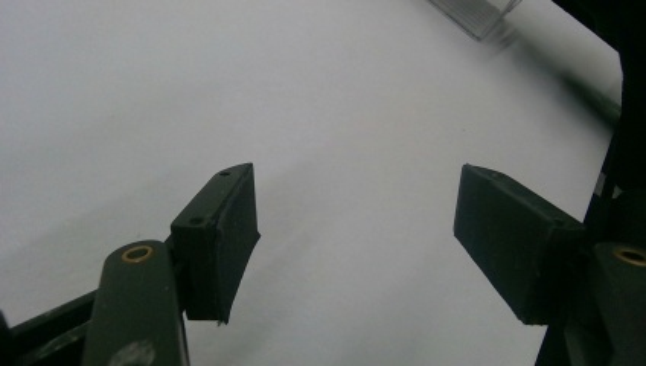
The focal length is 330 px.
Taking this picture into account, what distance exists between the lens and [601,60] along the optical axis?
0.415 metres

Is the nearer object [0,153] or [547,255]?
[547,255]

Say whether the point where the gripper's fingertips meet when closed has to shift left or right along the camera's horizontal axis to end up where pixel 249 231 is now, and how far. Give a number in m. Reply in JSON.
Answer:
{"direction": "left", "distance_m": 0.032}

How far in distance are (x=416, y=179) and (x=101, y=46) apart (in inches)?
8.05

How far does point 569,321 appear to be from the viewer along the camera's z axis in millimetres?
71

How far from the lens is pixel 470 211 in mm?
104

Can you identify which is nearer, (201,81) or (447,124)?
(201,81)

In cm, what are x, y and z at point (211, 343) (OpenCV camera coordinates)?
(-4.7, 6.7, 13.6)

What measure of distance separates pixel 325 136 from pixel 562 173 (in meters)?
0.213

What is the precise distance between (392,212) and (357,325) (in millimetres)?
69

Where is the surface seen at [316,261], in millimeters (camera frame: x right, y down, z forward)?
(-4, 40, 169)

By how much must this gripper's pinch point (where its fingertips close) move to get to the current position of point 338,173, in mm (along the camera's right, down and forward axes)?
(0, -8, 88)

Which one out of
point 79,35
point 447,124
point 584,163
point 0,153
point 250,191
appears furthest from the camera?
point 584,163

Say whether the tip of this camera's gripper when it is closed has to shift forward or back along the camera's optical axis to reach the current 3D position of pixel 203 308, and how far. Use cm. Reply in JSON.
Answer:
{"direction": "back", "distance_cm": 3.7}

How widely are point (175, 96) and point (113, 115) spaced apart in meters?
0.033

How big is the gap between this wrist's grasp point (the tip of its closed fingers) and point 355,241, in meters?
0.077

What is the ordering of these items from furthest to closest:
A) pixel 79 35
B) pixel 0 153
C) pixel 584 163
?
pixel 584 163
pixel 79 35
pixel 0 153

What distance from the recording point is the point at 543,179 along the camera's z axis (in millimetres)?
264

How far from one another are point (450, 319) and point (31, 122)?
0.231 meters

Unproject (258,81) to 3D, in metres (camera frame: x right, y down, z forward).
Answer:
(-0.042, -0.065, 0.212)

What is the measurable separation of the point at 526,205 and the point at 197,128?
16.0 centimetres

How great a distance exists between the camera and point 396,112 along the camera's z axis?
24.3cm

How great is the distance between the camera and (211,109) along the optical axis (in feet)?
0.627

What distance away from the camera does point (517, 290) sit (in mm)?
81

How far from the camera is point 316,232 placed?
176 millimetres

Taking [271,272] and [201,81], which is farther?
[201,81]

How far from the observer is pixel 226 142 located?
0.604 feet
